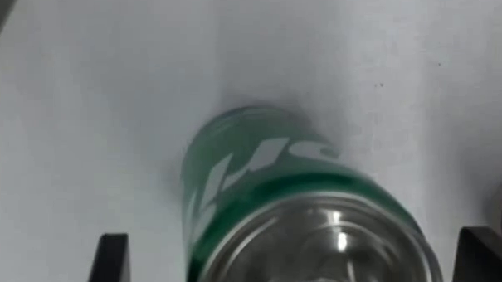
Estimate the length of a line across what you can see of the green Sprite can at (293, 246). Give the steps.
True span ≈ 5.4 cm
Edge pixels: (187, 254), (423, 237)
Span in the image = √((423 - 187)² + (254 - 237)²) = 237 px
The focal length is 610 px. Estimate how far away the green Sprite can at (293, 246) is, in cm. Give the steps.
Depth = focal length × true span / span in the image = 610 × 5.4 / 237 = 13.9 cm
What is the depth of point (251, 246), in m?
0.14
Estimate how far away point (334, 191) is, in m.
0.14
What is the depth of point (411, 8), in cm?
21.8
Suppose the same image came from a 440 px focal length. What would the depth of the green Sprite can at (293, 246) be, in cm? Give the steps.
Depth = focal length × true span / span in the image = 440 × 5.4 / 237 = 10.0 cm
